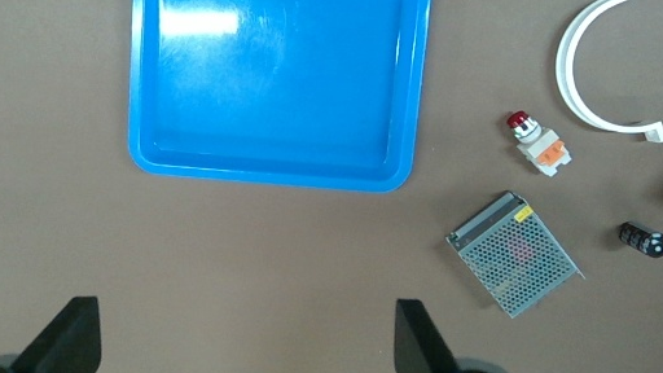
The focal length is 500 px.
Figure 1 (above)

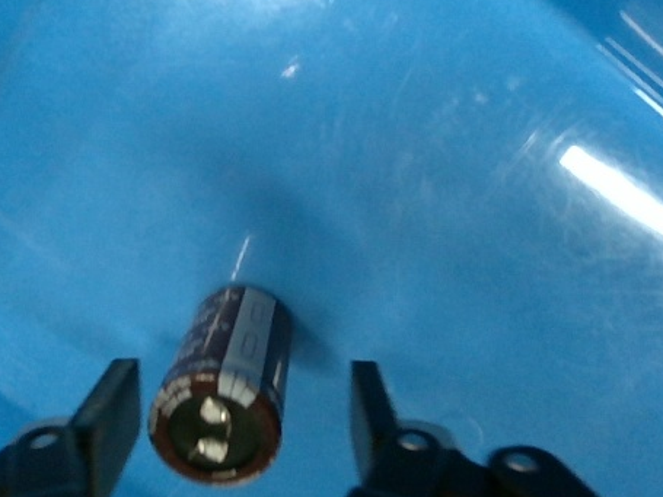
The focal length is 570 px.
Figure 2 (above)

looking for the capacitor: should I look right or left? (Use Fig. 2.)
Left

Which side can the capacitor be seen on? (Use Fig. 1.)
Right

